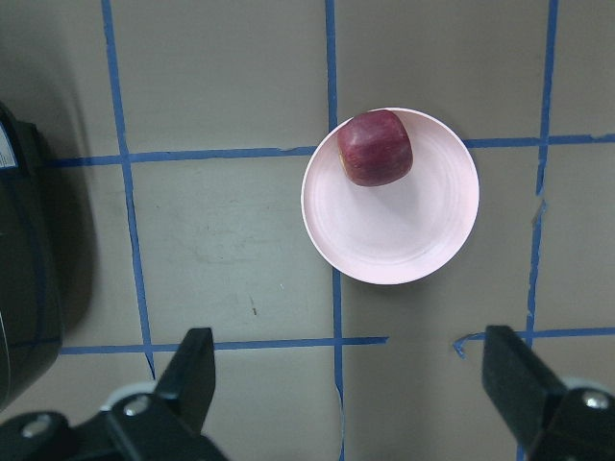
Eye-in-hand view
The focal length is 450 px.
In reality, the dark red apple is 0.069 m wide.
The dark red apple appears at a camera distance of 0.434 m.
